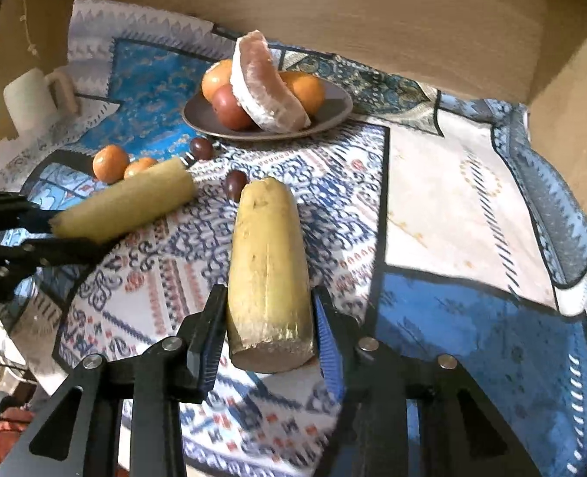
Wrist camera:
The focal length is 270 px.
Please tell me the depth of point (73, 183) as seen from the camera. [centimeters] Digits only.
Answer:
19.6
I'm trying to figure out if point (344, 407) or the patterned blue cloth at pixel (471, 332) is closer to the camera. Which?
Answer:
point (344, 407)
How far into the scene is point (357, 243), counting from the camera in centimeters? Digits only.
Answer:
16.1
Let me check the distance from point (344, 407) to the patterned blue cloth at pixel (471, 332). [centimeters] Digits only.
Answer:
8.1
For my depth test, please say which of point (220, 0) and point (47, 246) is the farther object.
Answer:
point (220, 0)
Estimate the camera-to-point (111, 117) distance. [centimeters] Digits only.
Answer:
30.0
